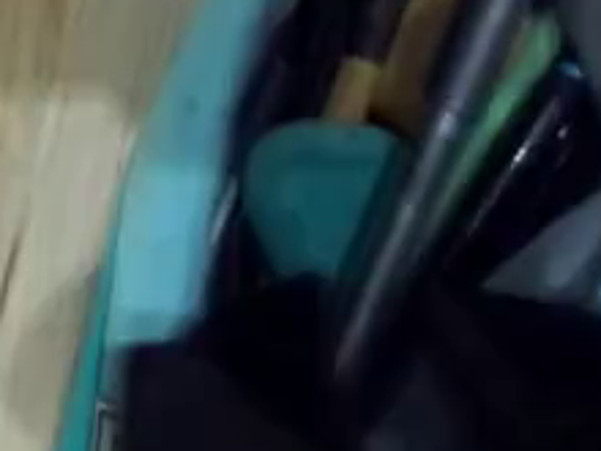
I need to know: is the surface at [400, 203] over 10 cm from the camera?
Yes.
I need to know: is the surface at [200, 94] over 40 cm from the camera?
No.
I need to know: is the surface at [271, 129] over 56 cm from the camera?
No.
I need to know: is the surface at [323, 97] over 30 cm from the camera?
No.
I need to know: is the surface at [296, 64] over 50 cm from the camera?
No.
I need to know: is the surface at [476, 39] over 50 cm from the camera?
No.
